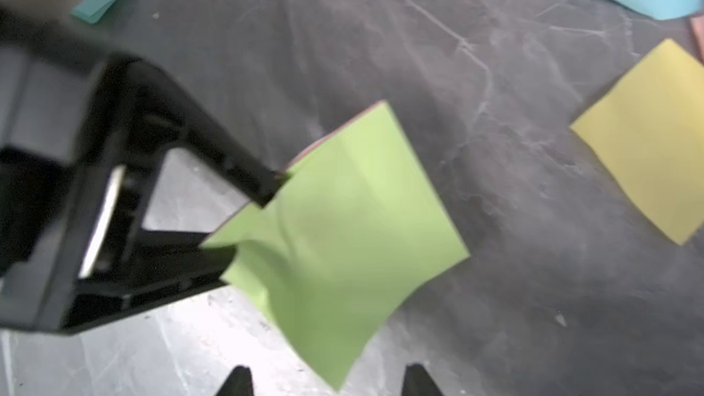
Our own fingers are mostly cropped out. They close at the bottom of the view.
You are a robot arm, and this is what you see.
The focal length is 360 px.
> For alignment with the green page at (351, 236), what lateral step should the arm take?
Right 13 mm.
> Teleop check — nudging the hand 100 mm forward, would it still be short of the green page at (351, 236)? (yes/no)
No.
